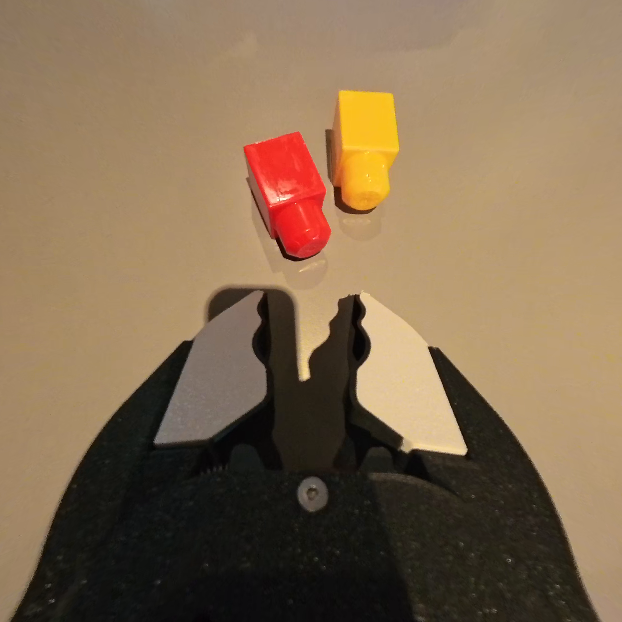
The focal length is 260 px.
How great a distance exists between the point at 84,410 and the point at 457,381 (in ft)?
0.542

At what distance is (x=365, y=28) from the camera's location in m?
0.201

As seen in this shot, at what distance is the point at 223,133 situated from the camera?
0.170 metres

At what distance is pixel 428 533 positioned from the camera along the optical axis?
0.144 feet

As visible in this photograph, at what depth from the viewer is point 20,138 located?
0.516 ft

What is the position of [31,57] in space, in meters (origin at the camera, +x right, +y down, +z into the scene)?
(-0.182, -0.166, 0.170)

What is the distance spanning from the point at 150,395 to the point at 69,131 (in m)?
0.193

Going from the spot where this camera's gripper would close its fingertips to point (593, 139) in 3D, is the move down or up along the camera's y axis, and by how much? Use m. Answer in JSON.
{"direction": "up", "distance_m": 0.117}

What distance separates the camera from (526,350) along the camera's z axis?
154 millimetres

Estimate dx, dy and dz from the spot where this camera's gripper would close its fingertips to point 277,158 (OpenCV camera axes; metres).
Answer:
(-0.016, -0.066, -0.011)

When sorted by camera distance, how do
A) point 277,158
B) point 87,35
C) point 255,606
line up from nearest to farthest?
point 255,606, point 277,158, point 87,35

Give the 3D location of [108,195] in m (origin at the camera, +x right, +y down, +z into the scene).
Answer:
(-0.120, -0.068, 0.154)

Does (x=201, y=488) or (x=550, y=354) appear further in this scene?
(x=550, y=354)

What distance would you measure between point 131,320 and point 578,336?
0.260 metres

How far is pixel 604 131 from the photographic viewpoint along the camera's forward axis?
19.7cm

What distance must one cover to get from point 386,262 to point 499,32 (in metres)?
0.229

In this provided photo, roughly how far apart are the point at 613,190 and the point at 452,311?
0.159 meters

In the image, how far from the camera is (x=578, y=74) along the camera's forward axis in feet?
0.682

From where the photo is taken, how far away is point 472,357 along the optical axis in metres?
0.151

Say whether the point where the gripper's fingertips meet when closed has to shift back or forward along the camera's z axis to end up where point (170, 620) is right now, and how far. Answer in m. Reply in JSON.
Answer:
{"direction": "back", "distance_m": 0.107}

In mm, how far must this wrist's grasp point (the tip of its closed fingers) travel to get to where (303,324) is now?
19

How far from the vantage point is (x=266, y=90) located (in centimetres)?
18.1

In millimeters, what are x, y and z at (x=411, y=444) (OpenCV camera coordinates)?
(24, 31, 61)

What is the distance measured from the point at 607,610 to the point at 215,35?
40.9cm

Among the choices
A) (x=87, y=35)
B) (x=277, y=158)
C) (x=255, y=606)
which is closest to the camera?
(x=255, y=606)

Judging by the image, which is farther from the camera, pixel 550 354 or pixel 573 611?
pixel 550 354
